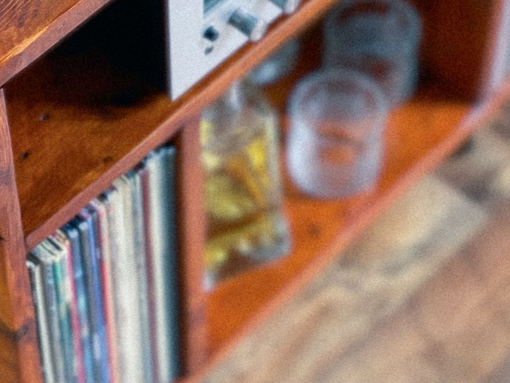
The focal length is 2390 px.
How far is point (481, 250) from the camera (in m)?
2.22
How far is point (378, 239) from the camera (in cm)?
222.9
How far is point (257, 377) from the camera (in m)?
2.13
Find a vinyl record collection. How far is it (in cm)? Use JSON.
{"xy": [109, 314], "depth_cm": 186.8}
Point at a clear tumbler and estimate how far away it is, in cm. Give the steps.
Position in the image: (335, 132)
Edge pixels: (331, 196), (340, 67)
Span in pixels = sqrt((340 - 331)**2 + (196 - 67)**2) = 129 px
Actual span ~ 11.7 cm
Distance from the camera = focal length * actual span / span in pixels = 2390 * 11.7 / 129 = 216.8 cm
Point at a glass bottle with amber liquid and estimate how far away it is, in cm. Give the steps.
Position in the image: (243, 185)
Edge pixels: (240, 80), (240, 273)
Span in pixels = 273 - 80 = 193 px
Actual span ~ 17.0 cm
Distance from the camera = focal length * actual span / span in pixels = 2390 * 17.0 / 193 = 210.5 cm
